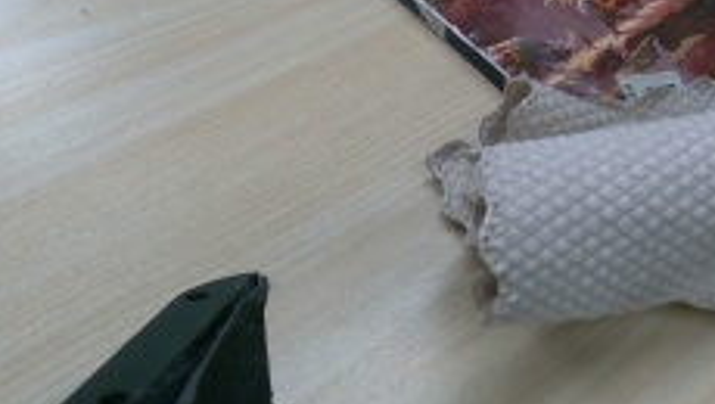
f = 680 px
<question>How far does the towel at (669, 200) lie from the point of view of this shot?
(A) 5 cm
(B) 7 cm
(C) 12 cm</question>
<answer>C</answer>
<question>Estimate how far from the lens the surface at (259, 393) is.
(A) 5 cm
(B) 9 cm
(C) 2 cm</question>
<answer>B</answer>
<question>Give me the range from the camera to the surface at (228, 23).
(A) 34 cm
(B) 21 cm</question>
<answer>B</answer>
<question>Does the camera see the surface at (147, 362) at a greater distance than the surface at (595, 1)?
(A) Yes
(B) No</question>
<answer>B</answer>
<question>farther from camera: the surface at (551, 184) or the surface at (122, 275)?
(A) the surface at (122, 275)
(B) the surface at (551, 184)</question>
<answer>A</answer>
